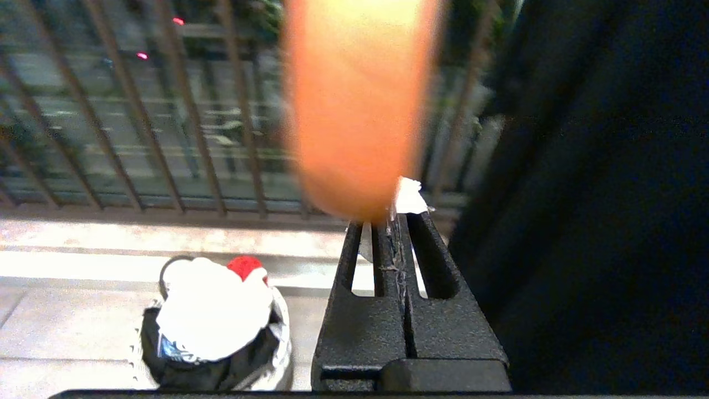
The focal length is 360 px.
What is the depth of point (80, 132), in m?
0.928
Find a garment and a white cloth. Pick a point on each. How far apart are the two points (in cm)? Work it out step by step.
Garment: pixel (210, 376), depth: about 79.9 cm
White cloth: pixel (215, 312), depth: about 78.6 cm
Gap in the image plane: about 14.9 cm
Depth gap = 79.9 - 78.6 = 1.3 cm
Straight-line distance = sqrt(gap in the image plane^2 + depth gap^2) = sqrt(14.9^2 + 1.3^2) = 15.0 cm
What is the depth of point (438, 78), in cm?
82.5
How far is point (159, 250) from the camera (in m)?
1.088
